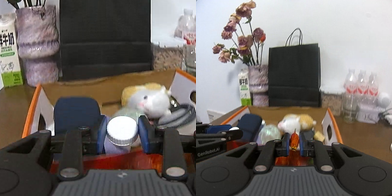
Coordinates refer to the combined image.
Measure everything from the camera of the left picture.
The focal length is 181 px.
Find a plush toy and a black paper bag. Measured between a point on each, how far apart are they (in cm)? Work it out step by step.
Plush toy: pixel (149, 99), depth ≈ 29.0 cm
Black paper bag: pixel (105, 24), depth ≈ 47.7 cm
Difference across the image ≈ 19.8 cm
Depth difference = 47.7 - 29.0 = 18.7 cm
Distance = sqrt(difference across the image^2 + depth difference^2) = sqrt(19.8^2 + 18.7^2) = 27.2 cm
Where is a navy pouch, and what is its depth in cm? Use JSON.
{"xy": [76, 114], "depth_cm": 25.8}
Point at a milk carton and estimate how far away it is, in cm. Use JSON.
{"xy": [8, 53], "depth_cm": 47.8}
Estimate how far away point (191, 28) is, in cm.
56.8
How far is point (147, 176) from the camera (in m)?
0.06
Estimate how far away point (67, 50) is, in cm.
48.3
